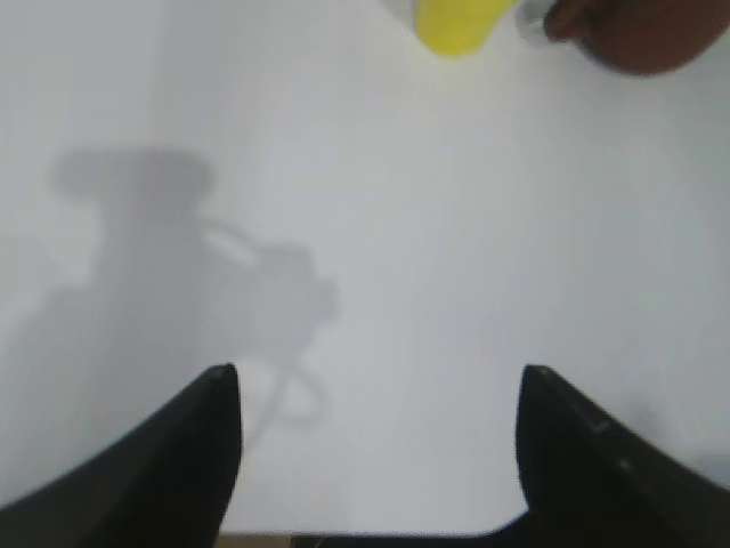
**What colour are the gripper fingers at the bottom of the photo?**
The gripper fingers are black.

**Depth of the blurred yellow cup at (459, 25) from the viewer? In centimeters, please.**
It's roughly 34 cm from the lens.

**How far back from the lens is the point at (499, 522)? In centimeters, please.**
30 cm, roughly.

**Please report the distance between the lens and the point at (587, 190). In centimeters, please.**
That's 36 cm.

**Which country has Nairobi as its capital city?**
Kenya

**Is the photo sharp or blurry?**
The photo is blurry, with soft edges throughout.

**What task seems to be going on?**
Unclear, perhaps reaching for tabletop objects

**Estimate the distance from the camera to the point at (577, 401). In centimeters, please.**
The camera is 10 cm from the point at (577, 401).

